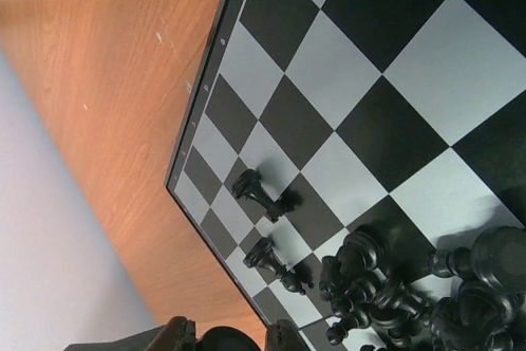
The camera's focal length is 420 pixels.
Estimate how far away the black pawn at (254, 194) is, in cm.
20.6
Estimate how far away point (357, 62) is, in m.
0.140
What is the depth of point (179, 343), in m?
0.074
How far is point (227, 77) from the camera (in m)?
0.198
